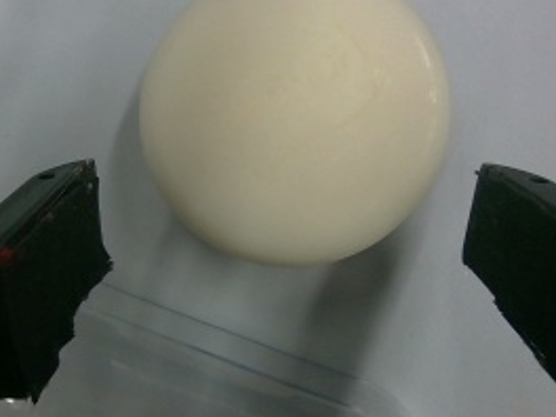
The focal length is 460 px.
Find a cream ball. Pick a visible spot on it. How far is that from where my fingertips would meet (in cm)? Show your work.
Where the fingertips would meet: pixel (281, 203), depth ≈ 11.4 cm
Cream ball: pixel (295, 97), depth ≈ 9.0 cm
Forward = object depth - fingertip depth = 9.0 - 11.4 = -2.4 cm
Right of the fingertips ≈ 0.1 cm
Down from the fingertips ≈ -2.2 cm
Total distance = sqrt(forward^2 + right^2 + down^2) = sqrt((-2.4)^2 + 0.1^2 + (-2.2)^2) = 3.3 cm
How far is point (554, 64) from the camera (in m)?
0.12
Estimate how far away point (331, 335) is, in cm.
12.4
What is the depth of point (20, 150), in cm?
13.1
